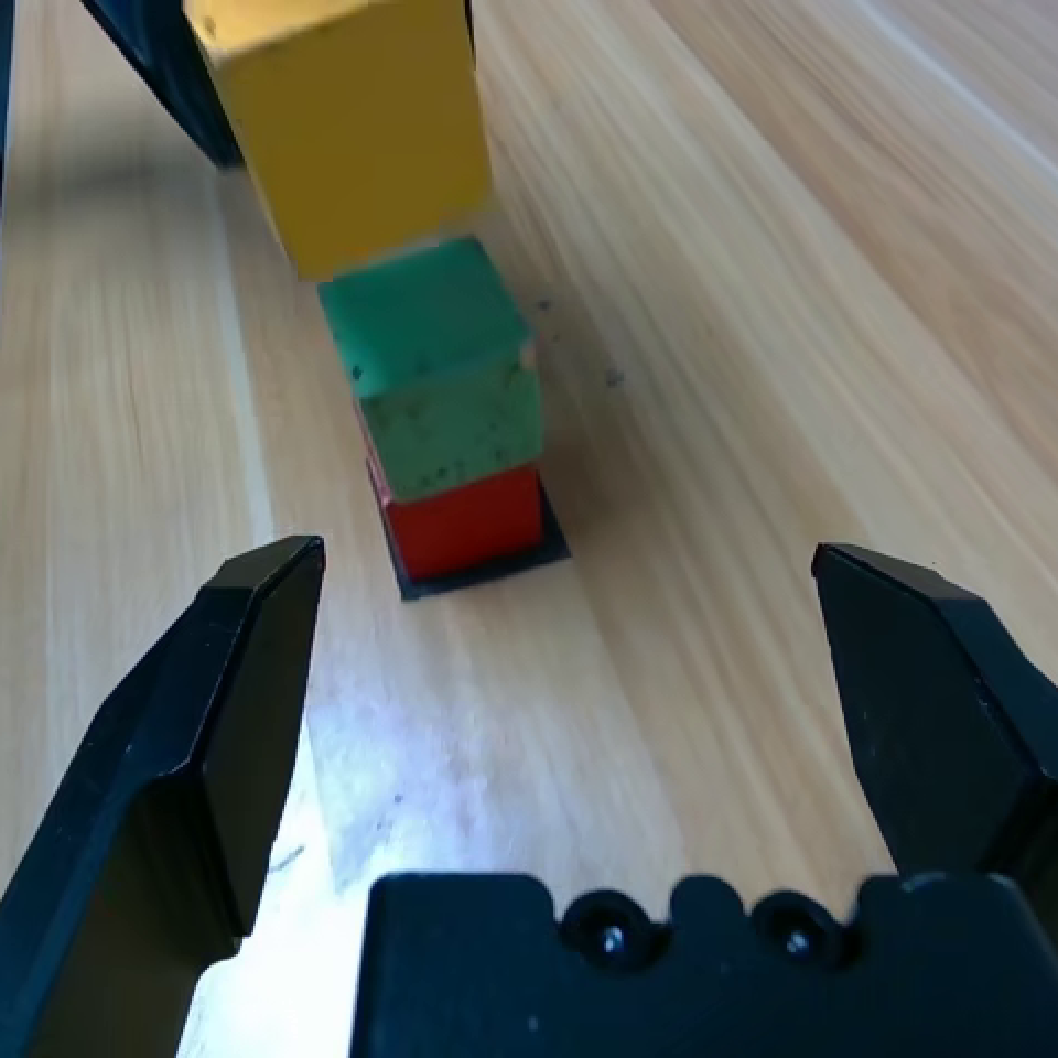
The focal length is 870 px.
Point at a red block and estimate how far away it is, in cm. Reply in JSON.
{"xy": [488, 519], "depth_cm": 23.3}
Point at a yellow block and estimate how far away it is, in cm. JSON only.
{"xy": [349, 98], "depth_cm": 13.3}
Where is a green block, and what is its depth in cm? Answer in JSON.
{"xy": [433, 336], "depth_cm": 19.2}
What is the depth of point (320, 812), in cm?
21.0
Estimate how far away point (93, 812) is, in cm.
7.5
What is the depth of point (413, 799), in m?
0.209
